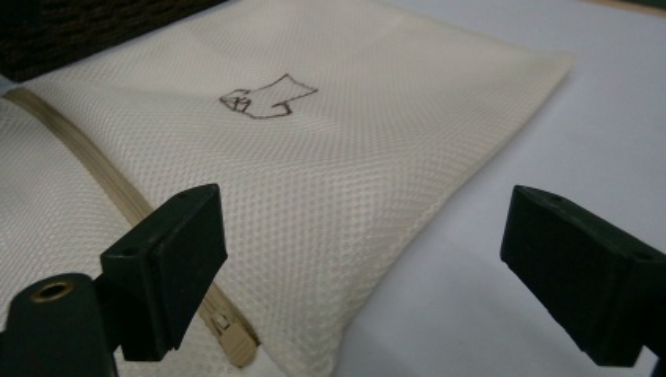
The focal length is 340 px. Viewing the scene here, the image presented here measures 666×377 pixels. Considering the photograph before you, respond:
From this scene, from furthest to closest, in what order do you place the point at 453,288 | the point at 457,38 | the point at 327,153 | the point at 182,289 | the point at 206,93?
the point at 457,38 > the point at 206,93 > the point at 327,153 > the point at 453,288 > the point at 182,289

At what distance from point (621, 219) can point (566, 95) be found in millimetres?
108

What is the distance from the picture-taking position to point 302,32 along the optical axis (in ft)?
1.005

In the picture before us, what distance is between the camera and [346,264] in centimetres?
14.5

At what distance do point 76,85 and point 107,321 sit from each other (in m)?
0.238

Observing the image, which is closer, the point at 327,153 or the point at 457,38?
the point at 327,153

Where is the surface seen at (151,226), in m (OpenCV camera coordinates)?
(-0.039, 0.008, 0.073)

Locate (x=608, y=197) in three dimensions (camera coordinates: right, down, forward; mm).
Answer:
(152, 5, 187)

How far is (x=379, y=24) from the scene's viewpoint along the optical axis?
31.5 centimetres

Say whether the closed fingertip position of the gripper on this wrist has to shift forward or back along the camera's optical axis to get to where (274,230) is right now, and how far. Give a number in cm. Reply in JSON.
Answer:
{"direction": "forward", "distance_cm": 3.8}

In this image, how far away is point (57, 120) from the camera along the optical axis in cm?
22.0

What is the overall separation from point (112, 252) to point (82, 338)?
0.057 feet

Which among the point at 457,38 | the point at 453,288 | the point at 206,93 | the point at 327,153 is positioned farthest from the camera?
the point at 457,38

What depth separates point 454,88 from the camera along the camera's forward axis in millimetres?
250

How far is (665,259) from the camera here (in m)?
0.062

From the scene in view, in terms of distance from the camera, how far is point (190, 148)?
0.186 m

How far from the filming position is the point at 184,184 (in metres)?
0.170

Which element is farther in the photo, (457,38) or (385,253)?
(457,38)

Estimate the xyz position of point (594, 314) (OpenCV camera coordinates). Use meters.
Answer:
(0.054, 0.026, 0.069)

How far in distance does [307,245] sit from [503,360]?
0.091 metres

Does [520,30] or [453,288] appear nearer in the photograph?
[453,288]

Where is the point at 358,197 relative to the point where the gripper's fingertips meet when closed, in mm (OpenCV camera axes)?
(3, -2, 47)

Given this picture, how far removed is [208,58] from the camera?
28.8 cm

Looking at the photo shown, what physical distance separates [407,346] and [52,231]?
18.5 centimetres

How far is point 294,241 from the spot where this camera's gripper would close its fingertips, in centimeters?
4.7

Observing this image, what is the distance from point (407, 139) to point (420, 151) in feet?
0.051

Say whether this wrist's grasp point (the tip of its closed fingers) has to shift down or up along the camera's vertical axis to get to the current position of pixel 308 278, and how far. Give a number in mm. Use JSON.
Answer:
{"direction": "down", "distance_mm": 31}
